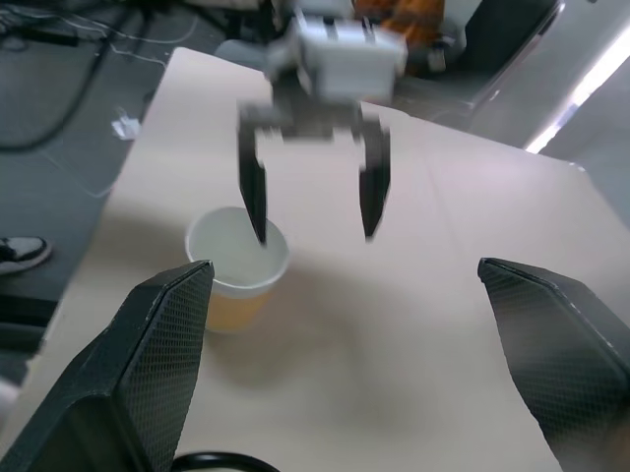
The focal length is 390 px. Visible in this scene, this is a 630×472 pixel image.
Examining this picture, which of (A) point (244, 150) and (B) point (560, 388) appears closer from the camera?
(B) point (560, 388)

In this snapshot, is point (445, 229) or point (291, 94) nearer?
point (291, 94)

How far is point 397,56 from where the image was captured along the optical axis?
0.17 meters

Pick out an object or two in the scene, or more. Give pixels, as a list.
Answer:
- loose cup [237, 266]

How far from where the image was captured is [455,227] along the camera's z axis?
0.51 metres

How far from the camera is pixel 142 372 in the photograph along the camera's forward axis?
0.203ft

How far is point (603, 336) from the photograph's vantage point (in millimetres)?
64

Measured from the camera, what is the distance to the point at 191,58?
0.58m

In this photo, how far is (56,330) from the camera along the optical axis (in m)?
0.28

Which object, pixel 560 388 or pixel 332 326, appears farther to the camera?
pixel 332 326

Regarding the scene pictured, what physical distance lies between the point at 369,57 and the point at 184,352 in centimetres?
14.7

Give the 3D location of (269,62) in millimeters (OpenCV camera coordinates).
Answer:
(-24, -102, 227)

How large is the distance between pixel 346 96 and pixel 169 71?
448mm

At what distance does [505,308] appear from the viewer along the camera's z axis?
90 mm

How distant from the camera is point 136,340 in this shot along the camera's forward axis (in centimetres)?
6.4

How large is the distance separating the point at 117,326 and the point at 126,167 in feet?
1.23

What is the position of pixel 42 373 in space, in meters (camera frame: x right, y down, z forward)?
(-0.179, 0.092, 0.257)
